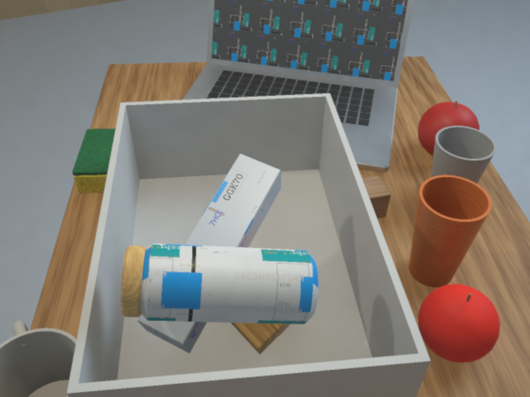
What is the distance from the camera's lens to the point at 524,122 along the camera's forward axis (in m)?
2.394

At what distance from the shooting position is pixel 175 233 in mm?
647

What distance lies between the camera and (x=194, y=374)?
0.379 metres

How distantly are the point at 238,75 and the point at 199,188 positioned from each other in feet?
0.959

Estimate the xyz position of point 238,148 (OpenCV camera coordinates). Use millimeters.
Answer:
(-35, -67, 705)

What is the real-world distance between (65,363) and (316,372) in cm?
23.9

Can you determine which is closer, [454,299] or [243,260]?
[243,260]

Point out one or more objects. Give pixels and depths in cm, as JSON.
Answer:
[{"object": "cup", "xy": [464, 147], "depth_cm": 69.6}]

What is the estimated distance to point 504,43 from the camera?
2.994m

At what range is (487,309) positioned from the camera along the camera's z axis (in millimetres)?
491

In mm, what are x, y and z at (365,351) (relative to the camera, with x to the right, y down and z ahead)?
(100, 152, 528)

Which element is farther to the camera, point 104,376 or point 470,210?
point 470,210

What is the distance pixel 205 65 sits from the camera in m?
0.946

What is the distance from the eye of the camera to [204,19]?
318.8 cm

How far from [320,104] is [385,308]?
29.9 cm

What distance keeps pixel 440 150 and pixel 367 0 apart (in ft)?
1.119

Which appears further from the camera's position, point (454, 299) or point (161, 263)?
point (454, 299)

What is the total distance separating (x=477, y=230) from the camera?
1.739ft
